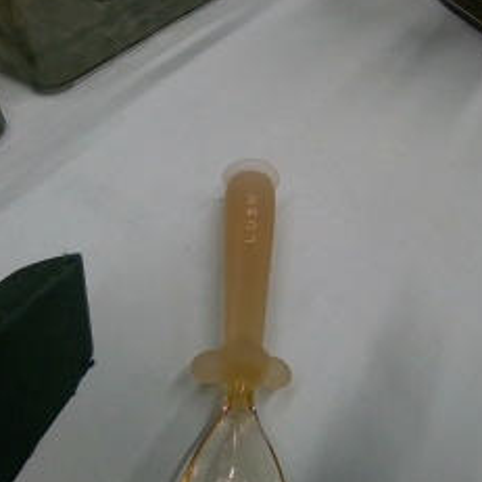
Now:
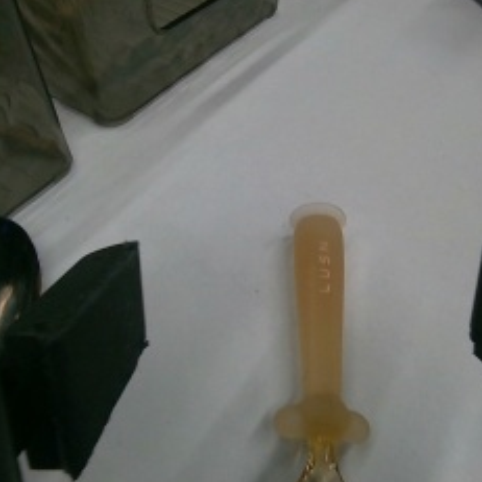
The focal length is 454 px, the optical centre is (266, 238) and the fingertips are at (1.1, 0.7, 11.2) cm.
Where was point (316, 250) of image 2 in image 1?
[245, 203]
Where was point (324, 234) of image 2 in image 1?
[254, 189]
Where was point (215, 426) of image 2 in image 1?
[134, 376]
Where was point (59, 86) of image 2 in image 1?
out of view
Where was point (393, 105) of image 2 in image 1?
[336, 79]
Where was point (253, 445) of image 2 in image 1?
[173, 393]
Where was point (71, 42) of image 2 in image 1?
[5, 6]
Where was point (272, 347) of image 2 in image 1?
[199, 300]
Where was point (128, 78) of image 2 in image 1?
[68, 46]
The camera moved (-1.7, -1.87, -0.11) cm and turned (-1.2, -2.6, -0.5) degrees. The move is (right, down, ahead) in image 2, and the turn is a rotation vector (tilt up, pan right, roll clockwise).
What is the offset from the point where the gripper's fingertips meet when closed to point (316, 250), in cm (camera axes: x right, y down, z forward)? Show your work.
Same point in image 1: (245, 203)
Lens distortion: small
Without the rotation = (245, 203) rotated by (1.2, 2.6, 0.5) degrees = (266, 193)
Disparity in y = 193 − 250 = -57 px
Pixels from centre = 193 − 238 = -45 px
Depth = (focal length × move down − pixels from centre × move ahead) ÷ disparity = (454 × (-1.87) − (-45) × (-0.11)) ÷ (-57) = (-848.98 − 4.95) ÷ (-57) = -853.93 ÷ (-57) = 15.0 cm
Right of the camera = (x − centre x) × depth ÷ focal length = (316 − 266) × 15.0 ÷ 454 = 1.7 cm
Down from the camera = (y − centre y) × depth ÷ focal length = (250 − 238) × 15.0 ÷ 454 = 0.4 cm
Offset = (right, down, depth) − fingertips = (1.7, 0.4, 15.0) − (1.1, 0.7, 11.2) = (0.6, -0.3, 3.8) cm
Between the fingers? no
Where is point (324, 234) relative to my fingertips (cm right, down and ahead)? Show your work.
Same point in image 1: (254, 189)
Lens distortion: small
Without the rotation = (254, 189) rotated by (1.2, 2.6, 0.5) degrees = (275, 179)
Disparity in y = 179 − 234 = -55 px
Pixels from centre = 179 − 238 = -59 px
Depth = (focal length × move down − pixels from centre × move ahead) ÷ disparity = (454 × (-1.87) − (-59) × (-0.11)) ÷ (-55) = (-848.98 − 6.49) ÷ (-55) = -855.47 ÷ (-55) = 15.6 cm
Right of the camera = (x − centre x) × depth ÷ focal length = (324 − 266) × 15.6 ÷ 454 = 2.0 cm
Down from the camera = (y − centre y) × depth ÷ focal length = (234 − 238) × 15.6 ÷ 454 = -0.1 cm
Offset = (right, down, depth) − fingertips = (2.0, -0.1, 15.6) − (1.1, 0.7, 11.2) = (0.9, -0.8, 4.4) cm
Between the fingers? no
